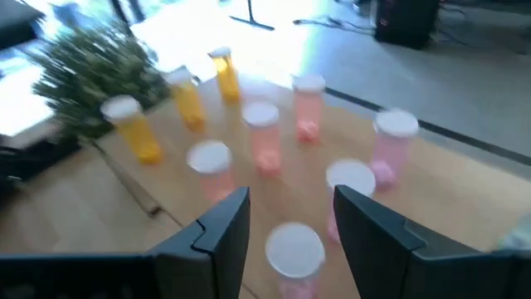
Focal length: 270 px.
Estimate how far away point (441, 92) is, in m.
1.90
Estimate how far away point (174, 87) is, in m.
0.25
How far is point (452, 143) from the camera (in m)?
1.55
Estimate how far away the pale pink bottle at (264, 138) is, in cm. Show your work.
True span ≈ 2.3 cm
Opposite edges: (250, 139), (279, 138)
Apparent span = sqrt((279 - 250)^2 + (139 - 138)^2) = 29 px
Depth = focal length * true span / apparent span = 270 * 2.3 / 29 = 21.4 cm
